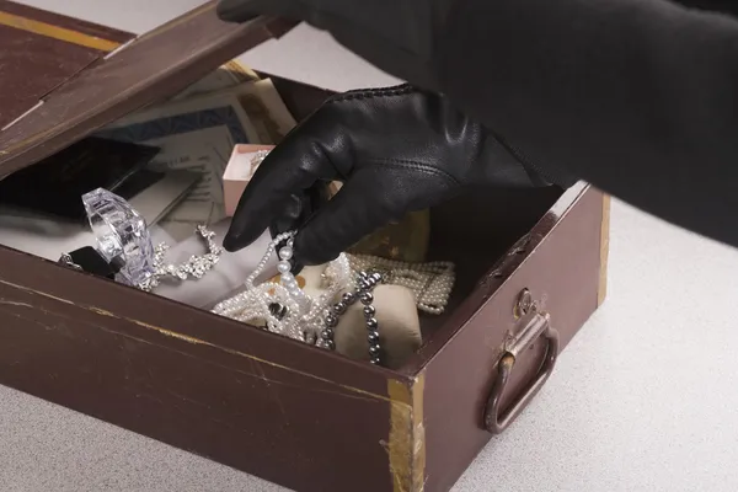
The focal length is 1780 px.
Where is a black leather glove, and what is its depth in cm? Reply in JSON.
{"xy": [370, 169], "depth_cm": 102.6}
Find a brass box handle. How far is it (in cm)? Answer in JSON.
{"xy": [508, 363], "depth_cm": 100.3}
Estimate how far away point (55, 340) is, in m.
1.03
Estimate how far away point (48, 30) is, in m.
1.18
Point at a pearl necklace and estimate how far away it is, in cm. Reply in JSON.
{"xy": [287, 295], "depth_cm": 107.8}
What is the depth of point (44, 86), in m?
1.10
